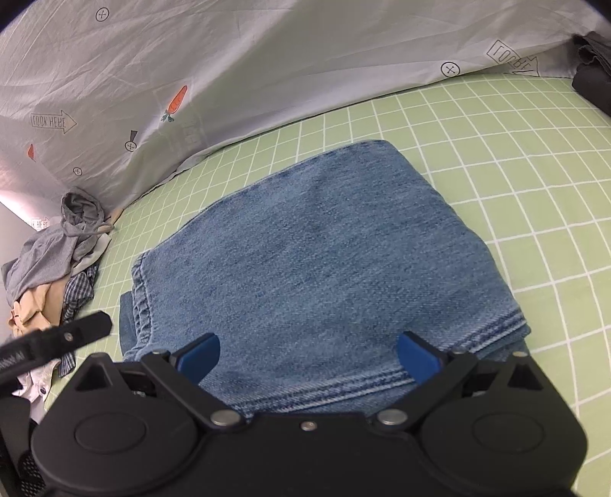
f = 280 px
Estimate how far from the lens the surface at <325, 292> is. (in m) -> Close to 0.169m.
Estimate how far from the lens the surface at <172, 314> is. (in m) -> Close to 0.214m.
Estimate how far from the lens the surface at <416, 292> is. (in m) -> Close to 0.148m.
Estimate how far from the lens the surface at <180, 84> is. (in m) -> Close to 0.363m.
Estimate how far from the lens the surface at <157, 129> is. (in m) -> Close to 0.408m.
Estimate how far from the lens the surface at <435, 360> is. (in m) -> Close to 0.089m.
